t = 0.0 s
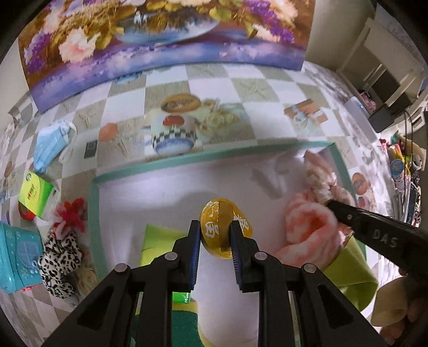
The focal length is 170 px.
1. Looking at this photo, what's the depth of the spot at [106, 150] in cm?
16.9 centimetres
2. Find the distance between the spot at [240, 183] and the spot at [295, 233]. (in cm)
7.5 centimetres
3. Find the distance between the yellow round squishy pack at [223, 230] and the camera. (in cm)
11.8 centimetres
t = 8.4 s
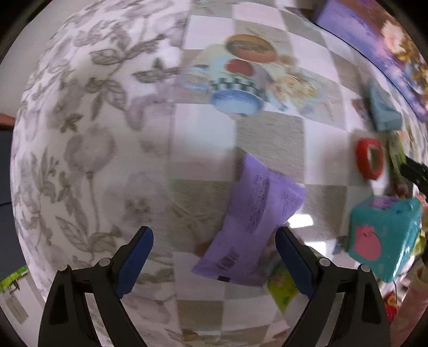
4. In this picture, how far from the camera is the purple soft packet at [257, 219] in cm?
8.9 centimetres
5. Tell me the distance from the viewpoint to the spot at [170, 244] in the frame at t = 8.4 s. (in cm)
8.9 centimetres
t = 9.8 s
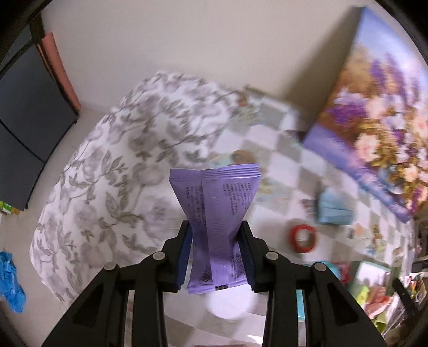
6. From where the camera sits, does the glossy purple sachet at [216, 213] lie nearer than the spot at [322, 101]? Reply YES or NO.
YES
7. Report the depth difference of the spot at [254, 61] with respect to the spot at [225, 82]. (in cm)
-8.6 centimetres
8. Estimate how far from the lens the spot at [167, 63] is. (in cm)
40.7 centimetres
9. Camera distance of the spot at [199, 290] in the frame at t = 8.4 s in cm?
9.3 centimetres
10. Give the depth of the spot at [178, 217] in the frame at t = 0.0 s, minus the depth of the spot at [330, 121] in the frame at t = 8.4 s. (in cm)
6.4 centimetres
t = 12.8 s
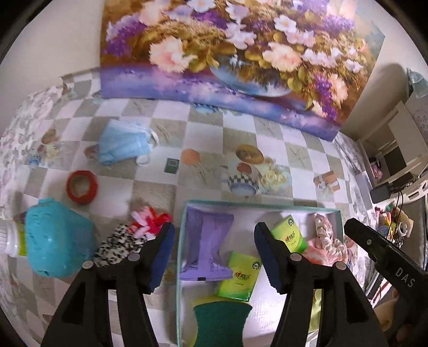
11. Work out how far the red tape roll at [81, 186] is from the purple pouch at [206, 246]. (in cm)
21.3 centimetres
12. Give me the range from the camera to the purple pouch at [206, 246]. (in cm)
17.4 centimetres
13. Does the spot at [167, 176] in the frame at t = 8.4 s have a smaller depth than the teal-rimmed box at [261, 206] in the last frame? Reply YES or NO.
YES
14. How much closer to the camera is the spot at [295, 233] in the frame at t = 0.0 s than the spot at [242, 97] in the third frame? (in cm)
23.6 centimetres
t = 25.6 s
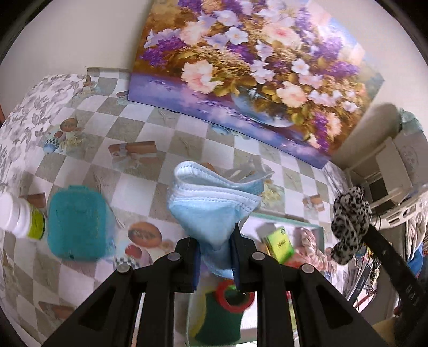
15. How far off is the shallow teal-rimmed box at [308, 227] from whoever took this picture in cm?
31.9 centimetres
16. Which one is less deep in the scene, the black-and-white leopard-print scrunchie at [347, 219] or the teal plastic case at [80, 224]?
the black-and-white leopard-print scrunchie
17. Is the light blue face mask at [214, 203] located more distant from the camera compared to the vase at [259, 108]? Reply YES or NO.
NO
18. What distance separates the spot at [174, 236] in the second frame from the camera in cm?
8.9 centimetres
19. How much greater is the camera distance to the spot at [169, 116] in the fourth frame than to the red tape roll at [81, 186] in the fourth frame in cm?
8.0 centimetres
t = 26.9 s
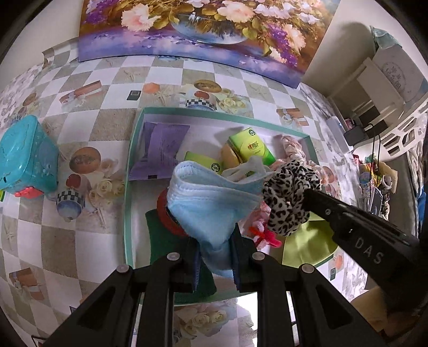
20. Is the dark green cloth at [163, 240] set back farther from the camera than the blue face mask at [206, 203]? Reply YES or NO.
YES
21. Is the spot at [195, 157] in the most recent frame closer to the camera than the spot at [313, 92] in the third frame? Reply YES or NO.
YES
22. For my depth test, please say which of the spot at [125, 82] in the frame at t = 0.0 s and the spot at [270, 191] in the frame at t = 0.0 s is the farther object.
the spot at [125, 82] in the frame at t = 0.0 s
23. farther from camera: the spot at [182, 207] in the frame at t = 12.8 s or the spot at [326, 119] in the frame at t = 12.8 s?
the spot at [326, 119] in the frame at t = 12.8 s
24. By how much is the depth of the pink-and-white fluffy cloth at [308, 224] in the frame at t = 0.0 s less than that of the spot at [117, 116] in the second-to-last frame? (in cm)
16.9 centimetres
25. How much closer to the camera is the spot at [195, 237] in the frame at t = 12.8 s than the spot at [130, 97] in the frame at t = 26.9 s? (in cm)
3.4 centimetres
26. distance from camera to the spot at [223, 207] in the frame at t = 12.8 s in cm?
22.4 centimetres
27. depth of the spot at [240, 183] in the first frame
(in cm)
17.0 centimetres
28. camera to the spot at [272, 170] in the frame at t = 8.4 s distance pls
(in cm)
8.9 centimetres
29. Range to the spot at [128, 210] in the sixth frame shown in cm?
15.2 centimetres
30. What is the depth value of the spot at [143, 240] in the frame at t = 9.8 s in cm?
24.6 centimetres
